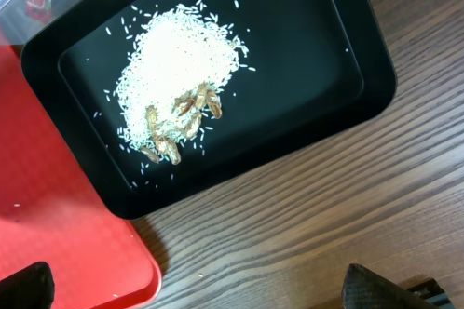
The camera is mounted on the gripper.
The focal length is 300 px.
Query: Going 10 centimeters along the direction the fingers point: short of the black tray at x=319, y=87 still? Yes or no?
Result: yes
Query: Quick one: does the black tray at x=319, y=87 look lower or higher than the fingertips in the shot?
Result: higher
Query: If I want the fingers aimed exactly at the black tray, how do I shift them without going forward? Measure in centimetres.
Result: 10.6 centimeters to the right, 2.4 centimeters up
